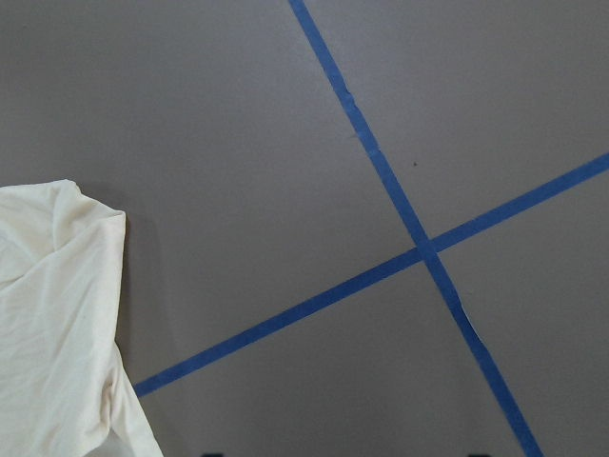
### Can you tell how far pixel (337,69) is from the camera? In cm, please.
33.0 cm

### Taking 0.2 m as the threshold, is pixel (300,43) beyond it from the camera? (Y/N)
Y

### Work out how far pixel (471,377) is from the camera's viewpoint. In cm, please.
28.4 cm

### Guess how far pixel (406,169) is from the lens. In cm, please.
31.0 cm

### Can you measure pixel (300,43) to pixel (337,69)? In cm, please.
3.7 cm

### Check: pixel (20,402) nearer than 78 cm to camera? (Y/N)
Y

